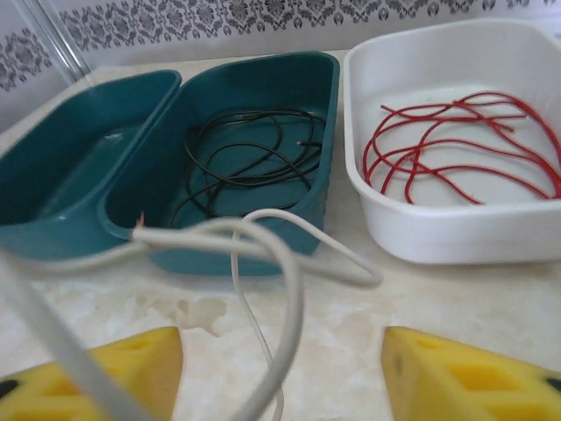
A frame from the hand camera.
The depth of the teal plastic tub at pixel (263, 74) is 37.4cm.
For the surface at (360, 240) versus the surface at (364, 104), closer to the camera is the surface at (360, 240).
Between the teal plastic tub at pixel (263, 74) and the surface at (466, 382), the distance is 36.1cm.
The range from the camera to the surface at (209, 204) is 30.9cm.
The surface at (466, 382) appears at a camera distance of 7.1cm.
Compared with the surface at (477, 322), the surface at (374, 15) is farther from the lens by 25.4cm.
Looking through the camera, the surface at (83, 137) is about 41.8cm away.
